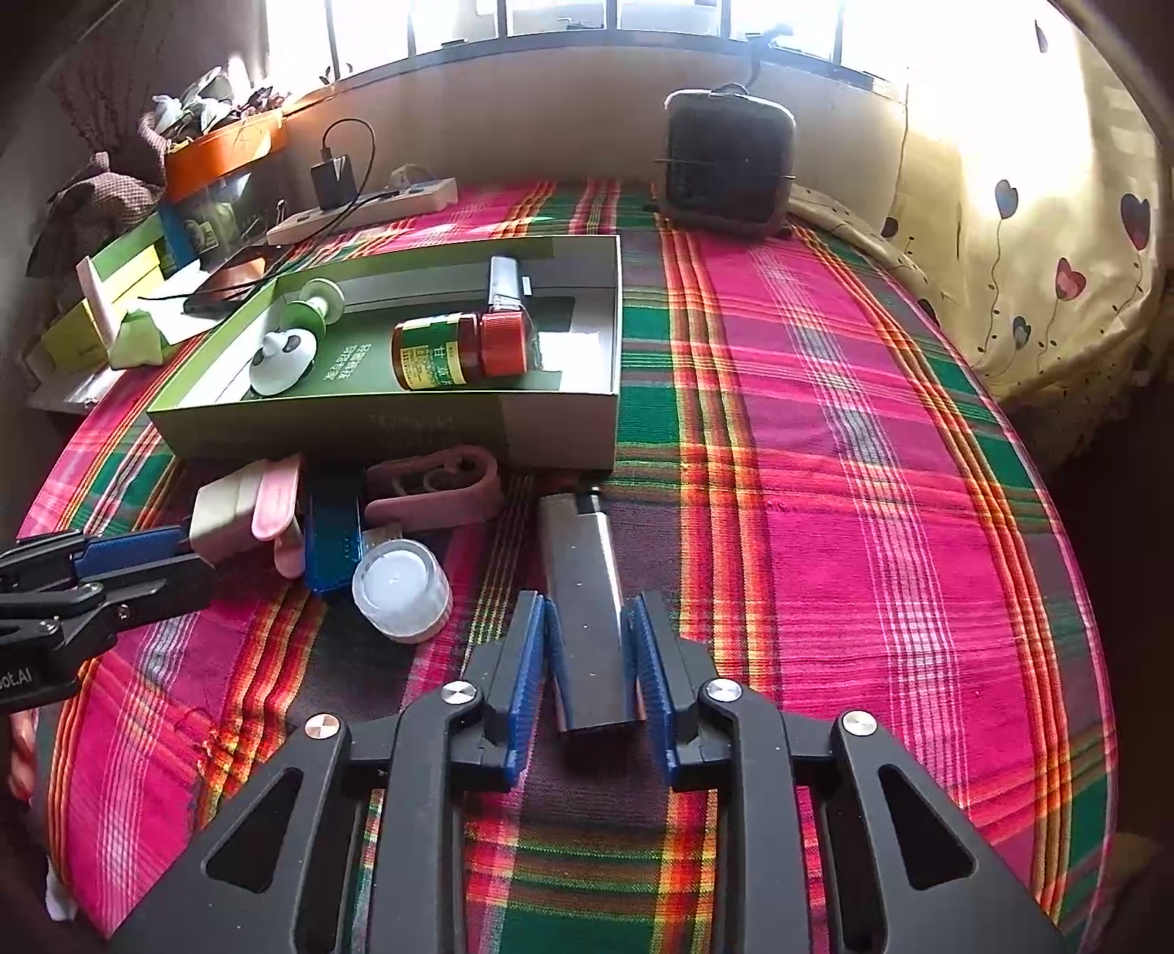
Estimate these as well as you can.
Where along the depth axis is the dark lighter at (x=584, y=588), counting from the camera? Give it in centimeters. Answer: about 11.9 cm
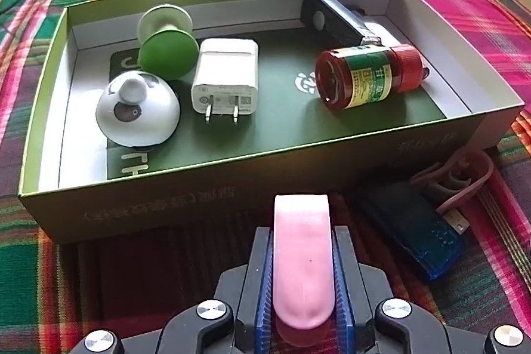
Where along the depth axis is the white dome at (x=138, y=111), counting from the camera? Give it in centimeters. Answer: about 15.5 cm
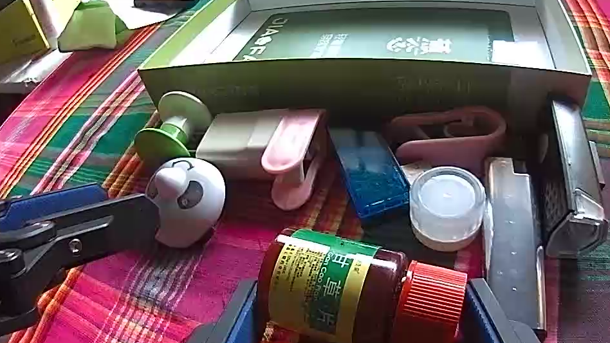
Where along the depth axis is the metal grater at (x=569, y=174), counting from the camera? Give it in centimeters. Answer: about 12.2 cm
